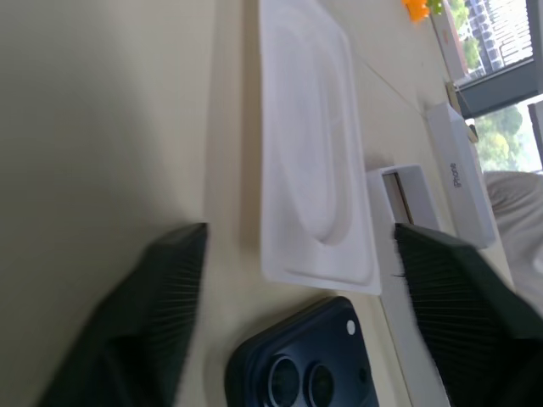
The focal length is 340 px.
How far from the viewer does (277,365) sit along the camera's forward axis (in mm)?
101

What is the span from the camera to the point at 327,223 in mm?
153

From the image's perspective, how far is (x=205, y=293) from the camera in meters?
0.097

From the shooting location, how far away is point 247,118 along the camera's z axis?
0.126 meters

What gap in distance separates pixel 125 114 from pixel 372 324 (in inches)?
5.83

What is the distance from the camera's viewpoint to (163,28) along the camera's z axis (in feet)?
0.342

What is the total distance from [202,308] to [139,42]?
79mm

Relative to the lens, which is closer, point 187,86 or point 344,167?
point 187,86

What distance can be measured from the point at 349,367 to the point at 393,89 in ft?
0.833

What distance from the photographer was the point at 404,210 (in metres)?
0.227

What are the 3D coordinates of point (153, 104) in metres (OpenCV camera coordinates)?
(-0.034, -0.029, 0.095)

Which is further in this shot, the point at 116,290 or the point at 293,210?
the point at 293,210

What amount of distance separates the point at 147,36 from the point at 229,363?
0.331 feet

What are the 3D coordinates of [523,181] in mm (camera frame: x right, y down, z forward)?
(633, -64, 823)

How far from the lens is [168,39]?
0.105 m

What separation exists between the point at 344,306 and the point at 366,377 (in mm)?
32

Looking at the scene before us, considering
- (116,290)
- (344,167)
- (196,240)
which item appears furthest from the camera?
(344,167)

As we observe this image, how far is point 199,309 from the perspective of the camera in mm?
91

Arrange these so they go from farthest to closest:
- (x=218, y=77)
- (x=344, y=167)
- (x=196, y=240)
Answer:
(x=344, y=167) → (x=218, y=77) → (x=196, y=240)

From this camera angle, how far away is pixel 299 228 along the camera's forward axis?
0.124 metres

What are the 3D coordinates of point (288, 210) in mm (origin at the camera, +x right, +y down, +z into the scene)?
(6, 1, 121)

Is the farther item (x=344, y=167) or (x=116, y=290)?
(x=344, y=167)

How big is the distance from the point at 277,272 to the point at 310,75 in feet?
0.363
